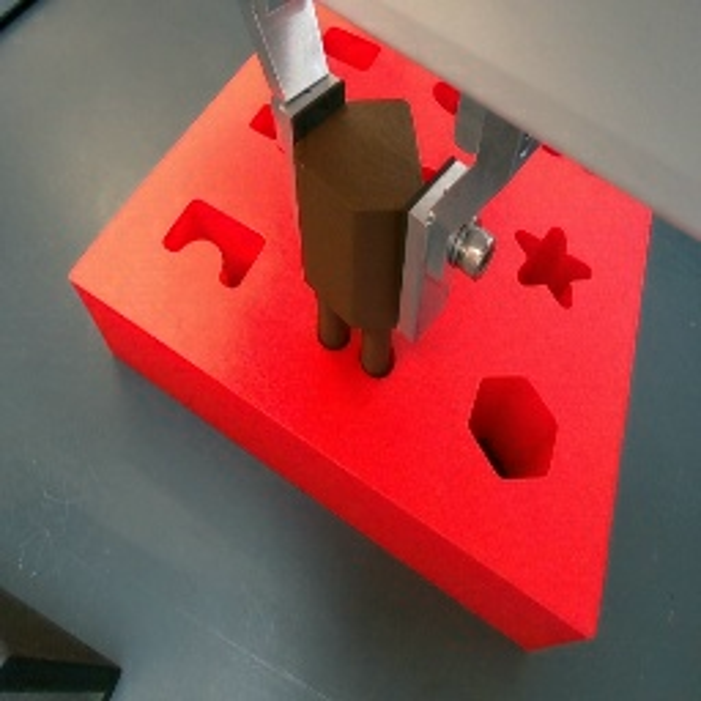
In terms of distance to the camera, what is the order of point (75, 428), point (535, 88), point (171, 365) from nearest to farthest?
1. point (535, 88)
2. point (171, 365)
3. point (75, 428)

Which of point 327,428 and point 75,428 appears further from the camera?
point 75,428

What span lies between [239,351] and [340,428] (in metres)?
0.048

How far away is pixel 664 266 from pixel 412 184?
0.242m

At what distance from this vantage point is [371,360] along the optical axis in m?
0.165

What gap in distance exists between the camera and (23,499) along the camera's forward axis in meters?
0.193

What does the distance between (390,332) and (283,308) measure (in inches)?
1.97

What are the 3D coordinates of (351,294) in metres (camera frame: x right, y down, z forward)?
(0.003, -0.013, 0.131)

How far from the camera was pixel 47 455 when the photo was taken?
0.661ft

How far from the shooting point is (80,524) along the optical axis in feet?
0.625

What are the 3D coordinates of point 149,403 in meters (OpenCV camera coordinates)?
(-0.098, 0.020, 0.215)

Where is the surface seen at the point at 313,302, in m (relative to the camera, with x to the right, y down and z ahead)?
(-0.013, -0.015, 0.184)

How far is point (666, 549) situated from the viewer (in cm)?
20.1

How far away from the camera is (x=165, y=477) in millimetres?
201

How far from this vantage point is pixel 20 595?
0.179 metres

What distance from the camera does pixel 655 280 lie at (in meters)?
0.266

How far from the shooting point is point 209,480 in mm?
202

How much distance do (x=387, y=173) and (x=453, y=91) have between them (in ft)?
0.553

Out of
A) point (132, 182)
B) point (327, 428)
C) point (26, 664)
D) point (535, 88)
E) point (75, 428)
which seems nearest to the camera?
point (535, 88)

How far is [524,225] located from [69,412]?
235mm

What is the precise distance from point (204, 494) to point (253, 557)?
1.28 inches

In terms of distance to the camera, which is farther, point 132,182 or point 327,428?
point 132,182

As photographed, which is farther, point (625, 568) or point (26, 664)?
point (625, 568)
